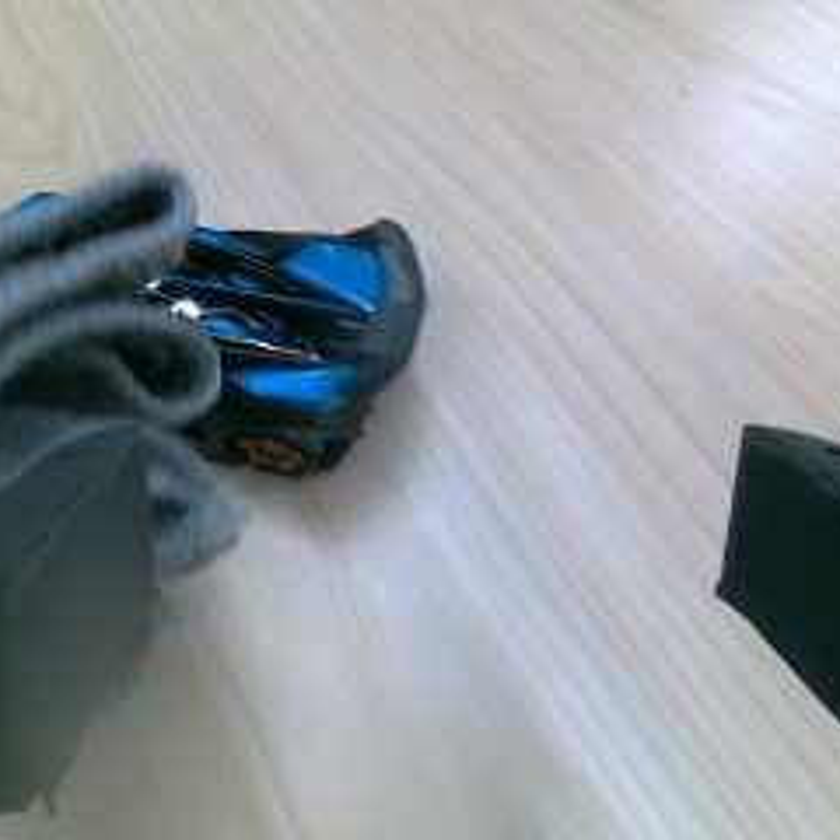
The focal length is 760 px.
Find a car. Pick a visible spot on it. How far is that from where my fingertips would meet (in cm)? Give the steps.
Where the fingertips would meet: at (430, 463), depth: about 11.2 cm
Car: at (306, 302), depth: about 20.1 cm
Forward = object depth - fingertip depth = 20.1 - 11.2 = 8.9 cm
Right of the fingertips: about -2.6 cm
Down from the fingertips: about -3.7 cm
Total distance = sqrt(forward^2 + right^2 + down^2) = sqrt(8.9^2 + (-2.6)^2 + (-3.7)^2) = 10.0 cm
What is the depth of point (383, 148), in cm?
27.4
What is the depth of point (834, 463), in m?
0.082
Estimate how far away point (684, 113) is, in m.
0.277
